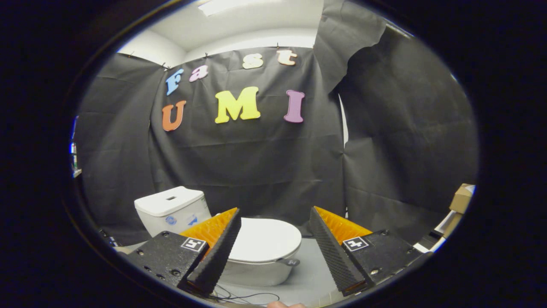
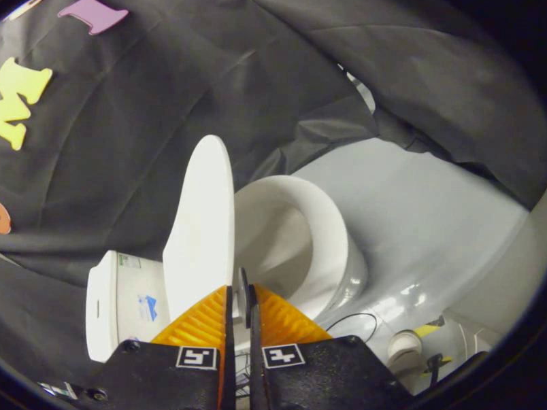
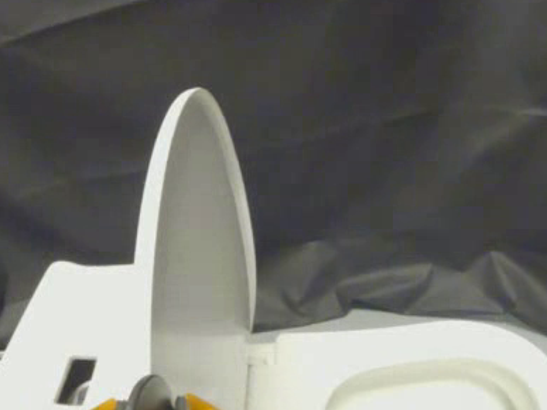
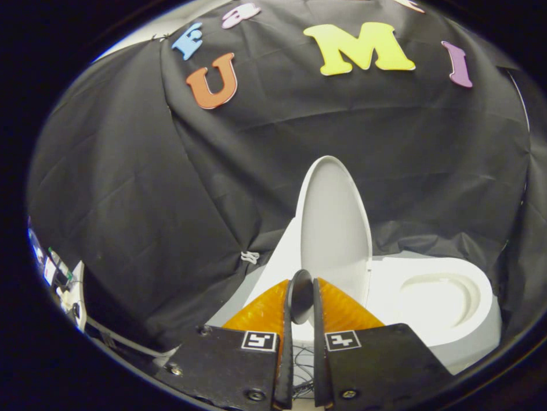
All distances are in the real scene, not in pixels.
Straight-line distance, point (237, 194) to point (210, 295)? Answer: 0.822 m
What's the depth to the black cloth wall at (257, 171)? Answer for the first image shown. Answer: 1.116 m
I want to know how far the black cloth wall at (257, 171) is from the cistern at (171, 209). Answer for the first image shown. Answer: 0.785 m
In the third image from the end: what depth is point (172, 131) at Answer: 0.784 m
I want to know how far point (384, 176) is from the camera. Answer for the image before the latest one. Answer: 1.067 m
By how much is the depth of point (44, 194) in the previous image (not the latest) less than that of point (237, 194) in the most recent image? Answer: 0.219 m
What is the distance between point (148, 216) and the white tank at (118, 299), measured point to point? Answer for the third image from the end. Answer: 0.699 m
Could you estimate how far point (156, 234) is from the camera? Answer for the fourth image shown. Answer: 0.855 m
